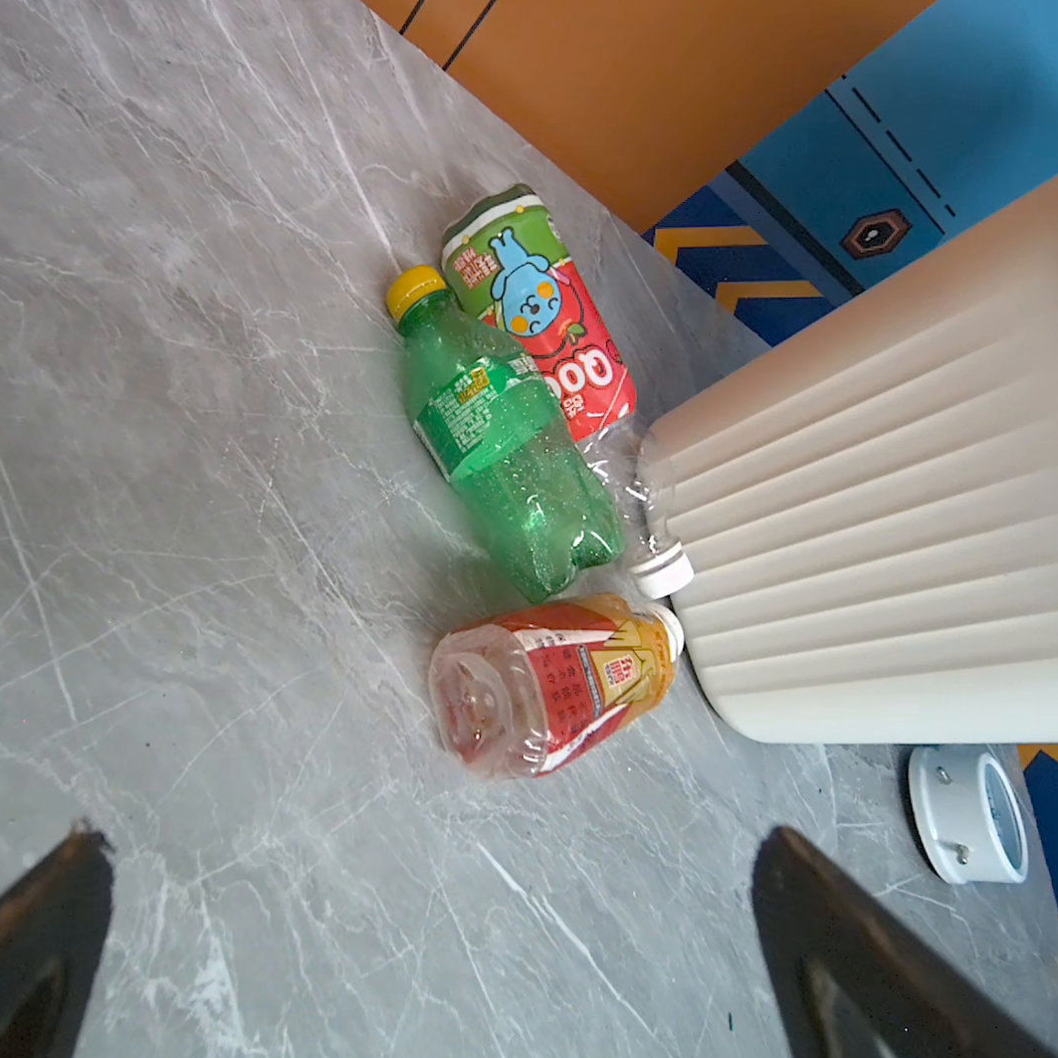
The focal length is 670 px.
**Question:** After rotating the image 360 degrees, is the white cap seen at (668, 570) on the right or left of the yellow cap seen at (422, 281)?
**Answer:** right

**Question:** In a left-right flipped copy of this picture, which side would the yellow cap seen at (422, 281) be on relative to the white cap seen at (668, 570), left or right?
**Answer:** right

